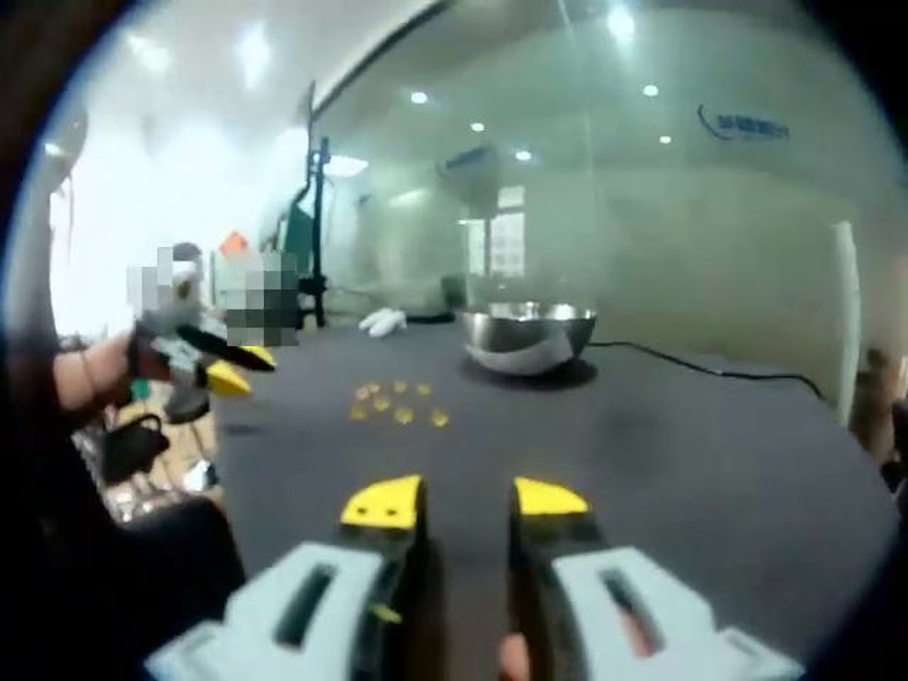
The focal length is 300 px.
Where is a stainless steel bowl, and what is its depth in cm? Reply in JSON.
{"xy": [518, 339], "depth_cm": 33.6}
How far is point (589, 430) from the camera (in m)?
0.254
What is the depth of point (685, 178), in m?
0.431
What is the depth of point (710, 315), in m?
0.464
